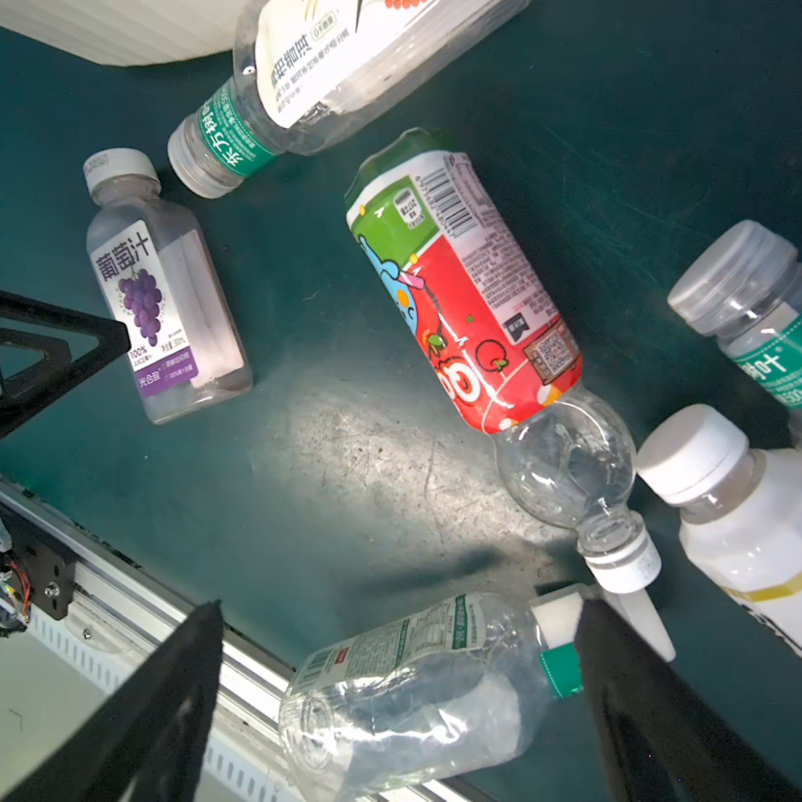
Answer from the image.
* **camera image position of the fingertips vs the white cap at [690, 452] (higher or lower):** lower
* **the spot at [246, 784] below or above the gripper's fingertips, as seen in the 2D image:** below
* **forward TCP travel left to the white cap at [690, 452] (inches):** 3
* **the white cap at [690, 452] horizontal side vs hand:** right
